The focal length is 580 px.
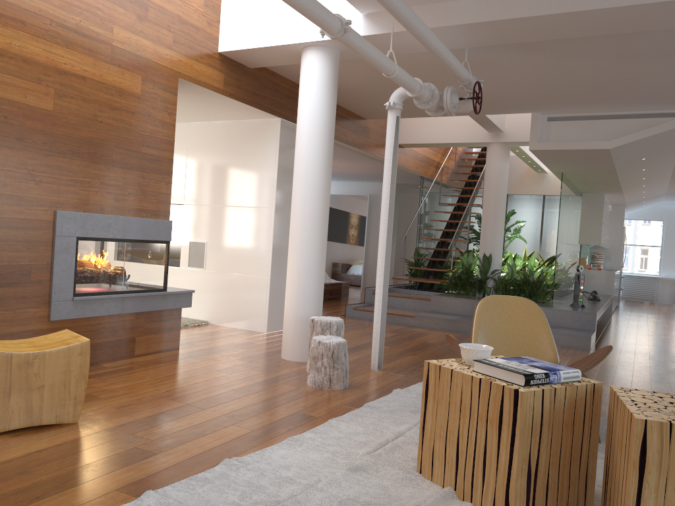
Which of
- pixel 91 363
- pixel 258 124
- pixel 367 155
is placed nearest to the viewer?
pixel 91 363

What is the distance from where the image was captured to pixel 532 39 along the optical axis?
437 centimetres

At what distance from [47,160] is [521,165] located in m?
10.3

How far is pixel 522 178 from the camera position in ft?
40.2

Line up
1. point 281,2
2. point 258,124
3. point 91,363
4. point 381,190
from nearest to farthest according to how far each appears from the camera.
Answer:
1. point 91,363
2. point 281,2
3. point 258,124
4. point 381,190

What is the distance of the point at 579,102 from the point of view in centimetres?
635

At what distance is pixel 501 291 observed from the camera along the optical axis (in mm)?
8158

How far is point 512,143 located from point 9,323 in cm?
676

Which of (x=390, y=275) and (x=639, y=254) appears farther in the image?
(x=639, y=254)

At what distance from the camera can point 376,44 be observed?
4707 mm

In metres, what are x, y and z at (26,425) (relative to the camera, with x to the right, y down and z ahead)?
(-1.50, 0.84, 2.83)

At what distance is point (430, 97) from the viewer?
4743mm

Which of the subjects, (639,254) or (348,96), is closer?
(348,96)

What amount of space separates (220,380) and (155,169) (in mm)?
1767

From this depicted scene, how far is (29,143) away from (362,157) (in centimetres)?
595

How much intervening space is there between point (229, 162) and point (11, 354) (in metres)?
3.99

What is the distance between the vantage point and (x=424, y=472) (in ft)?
8.43

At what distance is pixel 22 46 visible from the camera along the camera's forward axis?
3.60 meters

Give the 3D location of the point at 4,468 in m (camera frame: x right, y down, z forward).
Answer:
(-1.36, 0.88, 2.40)

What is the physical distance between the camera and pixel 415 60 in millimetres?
5292

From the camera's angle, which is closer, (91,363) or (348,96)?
(91,363)

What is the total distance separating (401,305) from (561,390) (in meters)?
5.98

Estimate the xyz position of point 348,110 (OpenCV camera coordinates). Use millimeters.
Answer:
(139, -1822, 7464)
